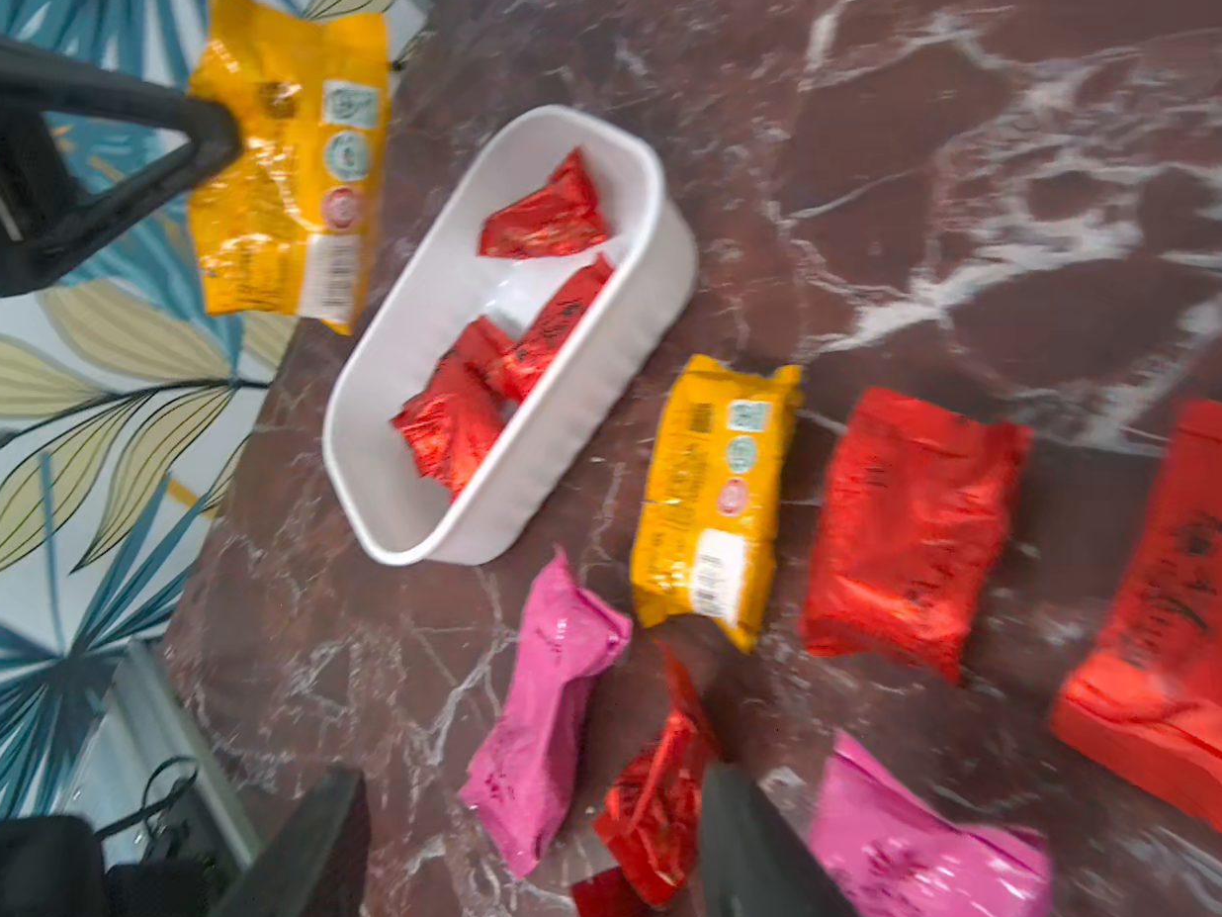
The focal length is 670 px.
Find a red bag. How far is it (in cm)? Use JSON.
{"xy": [1219, 698], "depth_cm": 18.4}
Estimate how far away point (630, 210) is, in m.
0.393
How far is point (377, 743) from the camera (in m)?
0.409
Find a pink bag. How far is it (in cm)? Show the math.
Location: (520, 781)
Opposite edges: (496, 844), (588, 592)
Size in the image = sqrt((588 - 496)^2 + (844 - 592)^2) = 268 px
Real size: about 12.0 cm
Depth = focal length * real size / size in the image = 670 * 12.0 / 268 = 30.0 cm
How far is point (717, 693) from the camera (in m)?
0.284
